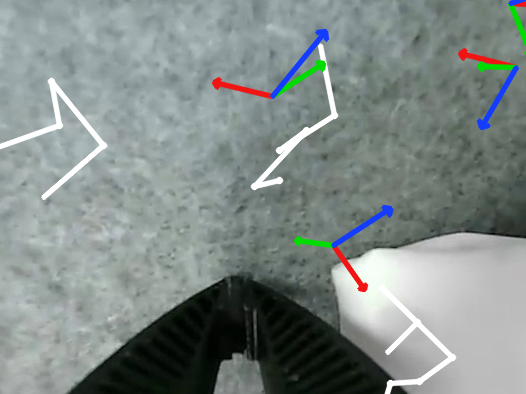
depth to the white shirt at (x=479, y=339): 4.7 inches.
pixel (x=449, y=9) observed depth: 4.0 inches.
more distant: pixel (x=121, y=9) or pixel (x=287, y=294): Pixel (x=287, y=294).
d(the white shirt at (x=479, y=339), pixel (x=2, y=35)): 4.8 inches.
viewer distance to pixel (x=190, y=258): 4.7 inches.
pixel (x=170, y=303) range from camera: 4.9 inches.
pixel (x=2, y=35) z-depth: 4.0 inches.
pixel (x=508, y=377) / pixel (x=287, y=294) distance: 2.2 inches.
